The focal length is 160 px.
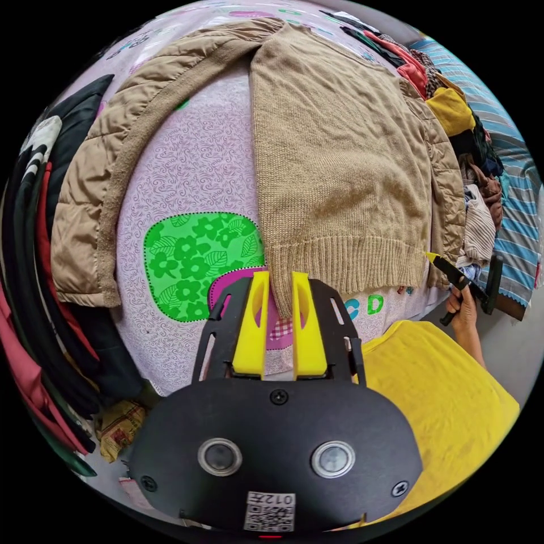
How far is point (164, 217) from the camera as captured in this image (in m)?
0.13

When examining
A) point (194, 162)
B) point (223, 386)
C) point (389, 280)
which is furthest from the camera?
point (389, 280)

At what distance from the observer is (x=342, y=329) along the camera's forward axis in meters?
0.08

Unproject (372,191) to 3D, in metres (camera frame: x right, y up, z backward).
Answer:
(0.137, 0.120, -0.179)

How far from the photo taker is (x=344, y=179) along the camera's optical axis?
0.16 m

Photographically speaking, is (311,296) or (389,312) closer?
(311,296)

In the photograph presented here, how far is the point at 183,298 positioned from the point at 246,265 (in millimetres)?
82

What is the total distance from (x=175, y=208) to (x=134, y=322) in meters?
0.14

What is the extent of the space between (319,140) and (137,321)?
1.066ft

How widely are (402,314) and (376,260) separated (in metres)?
0.24

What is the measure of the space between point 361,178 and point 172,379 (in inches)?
14.74

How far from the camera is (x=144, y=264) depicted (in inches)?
5.16

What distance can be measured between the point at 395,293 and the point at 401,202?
0.600 feet

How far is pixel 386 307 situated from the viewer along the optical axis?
0.902 ft

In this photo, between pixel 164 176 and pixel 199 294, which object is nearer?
pixel 164 176

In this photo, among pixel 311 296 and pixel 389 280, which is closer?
pixel 311 296

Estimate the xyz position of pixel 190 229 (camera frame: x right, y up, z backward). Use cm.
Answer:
(-8.7, 4.9, -14.7)

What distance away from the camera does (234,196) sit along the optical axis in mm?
156

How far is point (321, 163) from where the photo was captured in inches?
6.32

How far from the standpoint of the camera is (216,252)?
16.5 centimetres

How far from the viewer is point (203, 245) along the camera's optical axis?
0.16 meters

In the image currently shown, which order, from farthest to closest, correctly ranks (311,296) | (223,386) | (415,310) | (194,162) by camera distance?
(415,310) > (194,162) > (311,296) > (223,386)

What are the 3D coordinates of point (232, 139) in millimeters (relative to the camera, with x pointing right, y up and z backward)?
(-46, 152, -134)
